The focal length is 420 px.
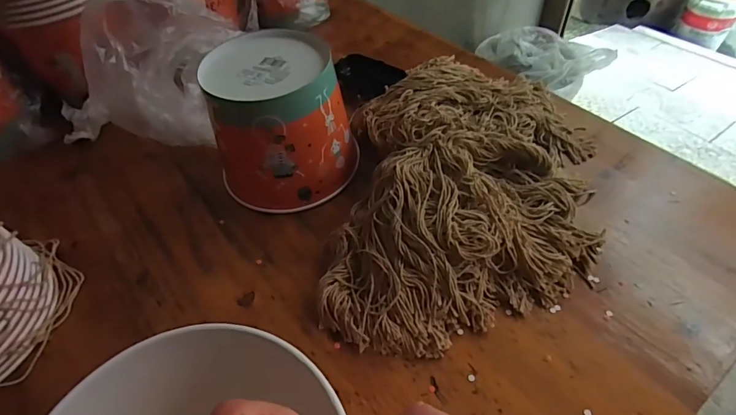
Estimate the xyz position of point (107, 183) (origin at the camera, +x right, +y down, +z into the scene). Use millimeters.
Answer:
(-310, -29, 495)

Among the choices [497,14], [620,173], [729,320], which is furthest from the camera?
[497,14]

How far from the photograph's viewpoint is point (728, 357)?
331 mm

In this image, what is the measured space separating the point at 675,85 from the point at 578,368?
1.990 m

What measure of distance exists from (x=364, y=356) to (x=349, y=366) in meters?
0.015

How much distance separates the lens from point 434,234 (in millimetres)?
354

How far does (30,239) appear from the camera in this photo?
44.4 cm

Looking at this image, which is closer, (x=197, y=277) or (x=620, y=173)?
(x=197, y=277)

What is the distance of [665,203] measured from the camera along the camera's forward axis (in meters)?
0.427

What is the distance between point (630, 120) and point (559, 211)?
4.813ft

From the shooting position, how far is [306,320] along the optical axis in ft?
1.231

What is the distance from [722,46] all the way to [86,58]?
280.4 centimetres

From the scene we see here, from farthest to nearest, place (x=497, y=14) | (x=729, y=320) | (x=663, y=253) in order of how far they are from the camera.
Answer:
(x=497, y=14) > (x=663, y=253) > (x=729, y=320)

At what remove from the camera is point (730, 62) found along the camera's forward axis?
2.007m

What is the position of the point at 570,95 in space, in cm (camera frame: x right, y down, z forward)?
(51.0, -28.2, 104.9)

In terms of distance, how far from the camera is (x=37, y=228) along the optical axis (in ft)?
1.487

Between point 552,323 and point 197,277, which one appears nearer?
point 552,323

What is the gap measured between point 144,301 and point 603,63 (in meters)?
1.141

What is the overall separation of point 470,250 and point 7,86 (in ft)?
1.938

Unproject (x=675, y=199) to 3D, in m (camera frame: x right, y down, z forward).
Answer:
(0.317, -0.009, 0.430)

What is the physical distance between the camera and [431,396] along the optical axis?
1.085 ft

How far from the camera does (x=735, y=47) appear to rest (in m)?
2.117

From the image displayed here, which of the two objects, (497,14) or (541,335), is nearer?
(541,335)
